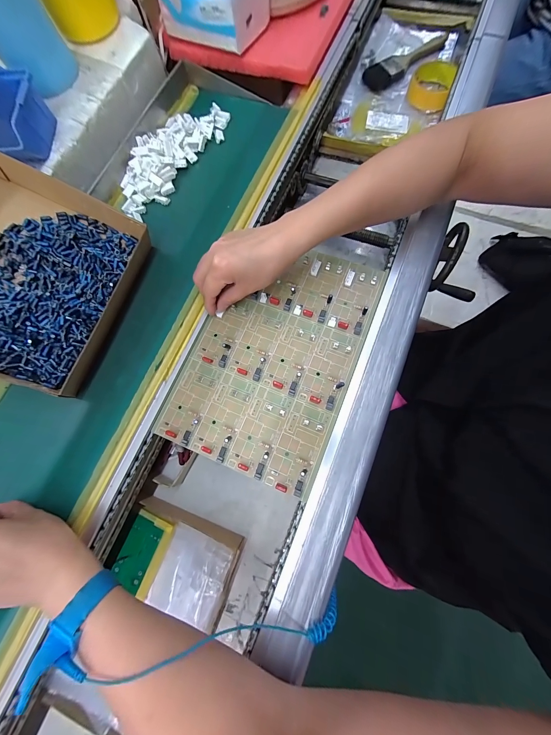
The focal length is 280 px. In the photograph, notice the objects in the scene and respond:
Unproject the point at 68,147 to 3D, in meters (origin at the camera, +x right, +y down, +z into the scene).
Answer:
(-0.266, -0.281, 0.355)

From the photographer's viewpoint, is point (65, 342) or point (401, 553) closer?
point (65, 342)

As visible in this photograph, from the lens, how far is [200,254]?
392 millimetres

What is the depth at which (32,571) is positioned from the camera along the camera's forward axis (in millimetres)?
215

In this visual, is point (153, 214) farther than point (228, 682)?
Yes

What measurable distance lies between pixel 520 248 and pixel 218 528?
2.419 ft

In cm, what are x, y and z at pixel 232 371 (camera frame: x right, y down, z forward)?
(-5.2, 0.6, 32.7)

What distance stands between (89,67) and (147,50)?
0.282 ft

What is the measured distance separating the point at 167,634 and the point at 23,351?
30.3 cm

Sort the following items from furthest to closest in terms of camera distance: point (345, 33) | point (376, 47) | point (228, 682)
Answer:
point (376, 47) → point (345, 33) → point (228, 682)

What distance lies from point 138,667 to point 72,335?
11.63 inches

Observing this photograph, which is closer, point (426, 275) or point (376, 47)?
point (426, 275)

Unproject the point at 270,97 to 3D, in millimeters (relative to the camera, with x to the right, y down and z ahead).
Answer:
(-8, -440, 455)

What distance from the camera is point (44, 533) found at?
0.236 meters

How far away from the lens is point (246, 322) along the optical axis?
0.345 meters

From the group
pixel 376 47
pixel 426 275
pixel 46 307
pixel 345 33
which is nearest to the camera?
pixel 46 307

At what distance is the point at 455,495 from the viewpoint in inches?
9.78

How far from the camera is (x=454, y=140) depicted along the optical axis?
0.891ft

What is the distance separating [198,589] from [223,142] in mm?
606

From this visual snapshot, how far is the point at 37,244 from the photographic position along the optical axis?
320 mm

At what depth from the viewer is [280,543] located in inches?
14.40

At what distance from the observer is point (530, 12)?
0.612 m

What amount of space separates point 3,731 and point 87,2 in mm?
806
